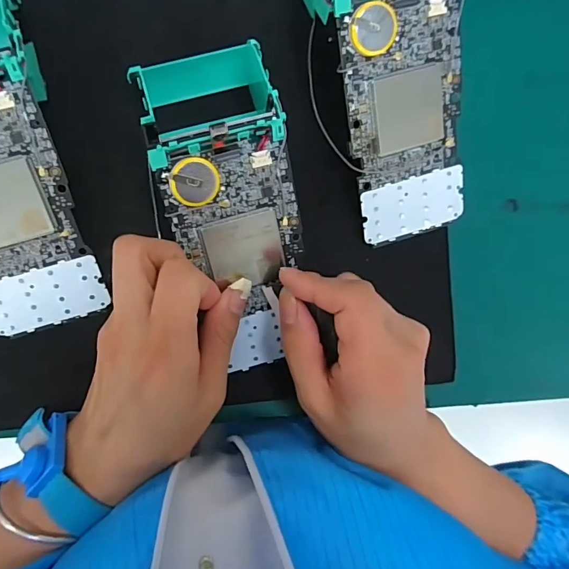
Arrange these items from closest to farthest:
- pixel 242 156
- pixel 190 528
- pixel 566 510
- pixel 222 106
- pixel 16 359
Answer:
1. pixel 190 528
2. pixel 242 156
3. pixel 222 106
4. pixel 566 510
5. pixel 16 359

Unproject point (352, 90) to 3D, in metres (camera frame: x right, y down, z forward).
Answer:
(0.034, -0.101, 0.220)

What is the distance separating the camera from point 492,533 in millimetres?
266

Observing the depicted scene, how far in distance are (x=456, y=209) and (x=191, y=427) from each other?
0.649ft

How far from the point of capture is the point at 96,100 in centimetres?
23.0

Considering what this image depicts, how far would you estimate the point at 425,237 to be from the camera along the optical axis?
272mm

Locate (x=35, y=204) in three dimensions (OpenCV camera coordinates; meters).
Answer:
(-0.127, -0.041, 0.199)

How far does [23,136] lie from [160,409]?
0.480ft

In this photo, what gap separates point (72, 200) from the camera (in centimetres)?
20.7

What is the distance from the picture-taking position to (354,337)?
0.647 feet

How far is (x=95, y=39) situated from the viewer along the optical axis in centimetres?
22.4

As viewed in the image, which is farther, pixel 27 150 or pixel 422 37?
pixel 422 37

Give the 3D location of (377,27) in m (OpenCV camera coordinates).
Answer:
(0.045, -0.128, 0.209)

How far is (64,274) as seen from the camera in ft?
0.721

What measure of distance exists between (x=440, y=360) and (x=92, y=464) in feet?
0.684

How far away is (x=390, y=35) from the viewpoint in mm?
213

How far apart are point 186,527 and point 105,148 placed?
198mm

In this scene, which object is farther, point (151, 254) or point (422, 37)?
point (422, 37)

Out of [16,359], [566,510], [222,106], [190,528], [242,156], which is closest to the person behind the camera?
[190,528]

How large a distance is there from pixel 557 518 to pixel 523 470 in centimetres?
4.1

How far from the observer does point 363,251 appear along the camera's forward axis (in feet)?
0.882

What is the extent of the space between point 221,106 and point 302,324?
13.6 centimetres

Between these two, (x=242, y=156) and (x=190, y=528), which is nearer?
(x=190, y=528)
